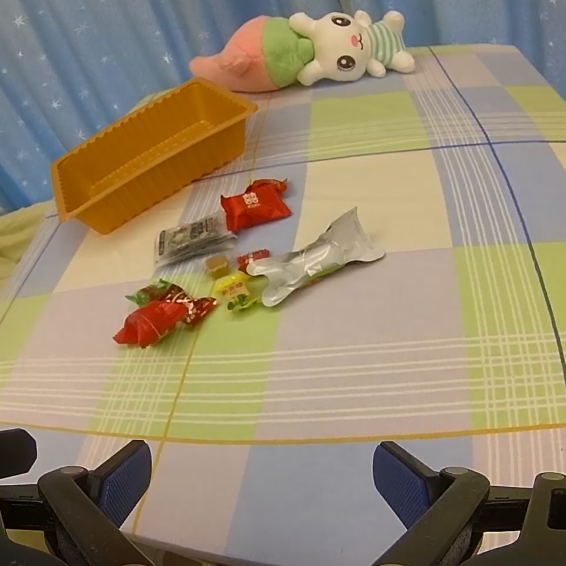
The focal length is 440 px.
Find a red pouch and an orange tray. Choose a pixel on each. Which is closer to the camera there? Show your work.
Red pouch: pixel (144, 326), depth ~ 35.0 cm
Orange tray: pixel (124, 180), depth ~ 46.8 cm
Comparison: 35.0 < 46.8
Closer to the camera: red pouch
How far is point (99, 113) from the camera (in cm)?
97.9
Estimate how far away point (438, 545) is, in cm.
6.4
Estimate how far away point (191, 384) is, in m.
0.35
